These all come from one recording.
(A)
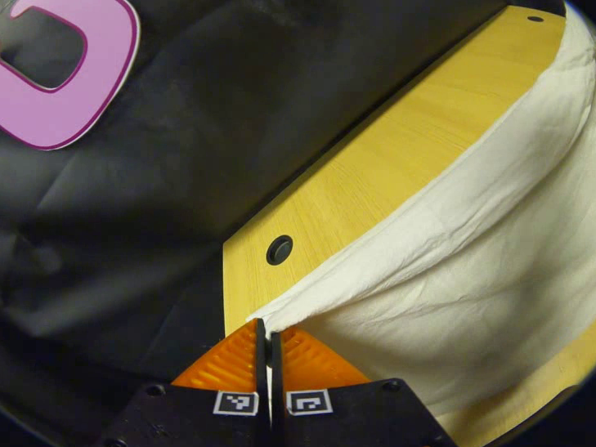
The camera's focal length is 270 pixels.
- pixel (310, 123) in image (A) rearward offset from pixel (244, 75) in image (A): 8.9 cm.
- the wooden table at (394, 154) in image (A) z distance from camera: 33.4 cm.
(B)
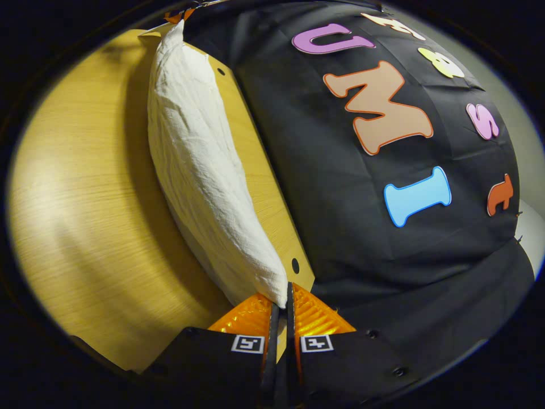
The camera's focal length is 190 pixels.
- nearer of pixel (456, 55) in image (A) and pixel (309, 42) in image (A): Pixel (309, 42) in image (A).
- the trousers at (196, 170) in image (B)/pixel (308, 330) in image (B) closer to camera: Pixel (308, 330) in image (B).
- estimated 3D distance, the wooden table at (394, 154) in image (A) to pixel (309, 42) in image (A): 21.3 cm.
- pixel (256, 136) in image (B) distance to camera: 65.6 cm.
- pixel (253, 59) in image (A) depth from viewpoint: 27.1 cm.
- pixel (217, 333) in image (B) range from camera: 6.2 cm.
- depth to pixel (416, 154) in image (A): 30.7 cm.
